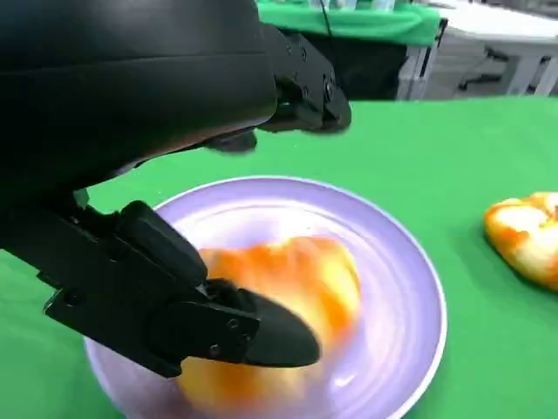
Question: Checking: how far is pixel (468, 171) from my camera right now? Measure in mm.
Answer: Around 362 millimeters

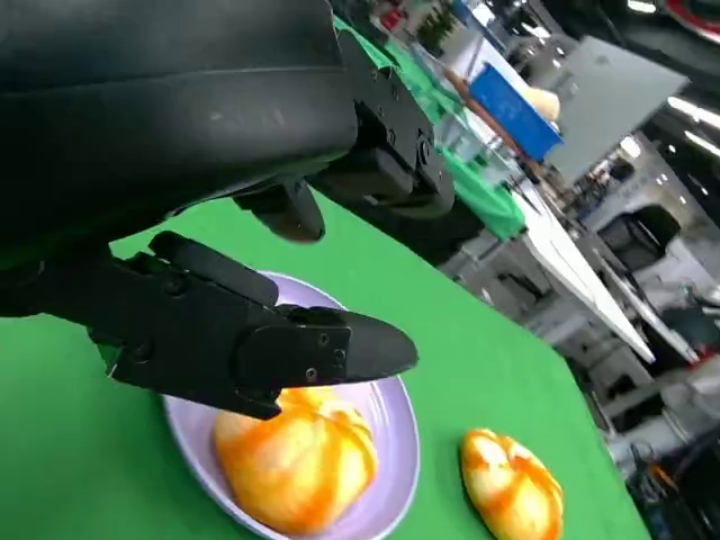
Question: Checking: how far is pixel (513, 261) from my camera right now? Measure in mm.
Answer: Around 3433 millimeters

